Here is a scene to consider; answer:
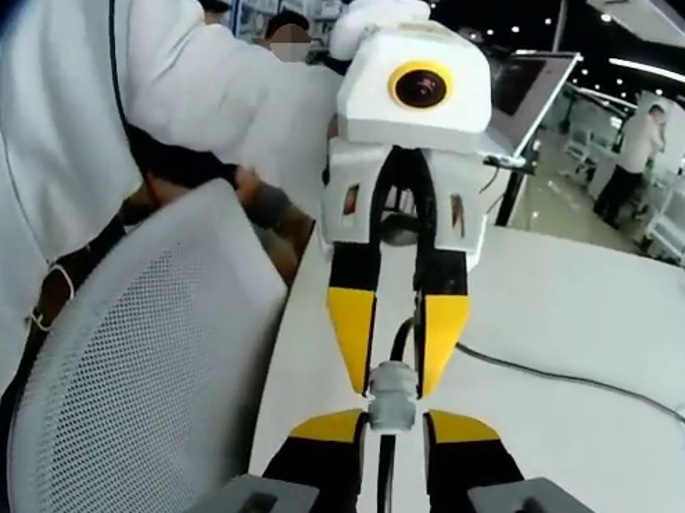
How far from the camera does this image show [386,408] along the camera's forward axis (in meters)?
0.10

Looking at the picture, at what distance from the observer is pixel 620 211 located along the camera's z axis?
2.13 metres

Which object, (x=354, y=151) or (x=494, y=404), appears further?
(x=494, y=404)

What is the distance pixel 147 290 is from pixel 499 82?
0.81 m

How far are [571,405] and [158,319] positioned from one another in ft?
1.43

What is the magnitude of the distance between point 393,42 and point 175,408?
28.6 centimetres

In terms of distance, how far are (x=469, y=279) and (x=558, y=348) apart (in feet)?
0.55

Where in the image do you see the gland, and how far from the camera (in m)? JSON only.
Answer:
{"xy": [394, 397], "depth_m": 0.108}

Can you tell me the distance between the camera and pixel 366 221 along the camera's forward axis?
0.14 meters

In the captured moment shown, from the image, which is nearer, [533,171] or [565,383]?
[565,383]

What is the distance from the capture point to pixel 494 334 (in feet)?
1.05

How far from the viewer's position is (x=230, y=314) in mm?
289

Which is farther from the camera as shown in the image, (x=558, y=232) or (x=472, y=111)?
(x=558, y=232)

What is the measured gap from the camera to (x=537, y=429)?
21.6 centimetres

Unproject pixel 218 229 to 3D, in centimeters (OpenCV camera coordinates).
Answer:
(-12.9, -2.8, 28.5)

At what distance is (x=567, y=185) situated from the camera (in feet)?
9.80

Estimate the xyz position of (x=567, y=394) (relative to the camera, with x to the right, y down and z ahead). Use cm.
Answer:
(25.9, 16.2, 24.2)

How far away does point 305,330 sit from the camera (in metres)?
0.33
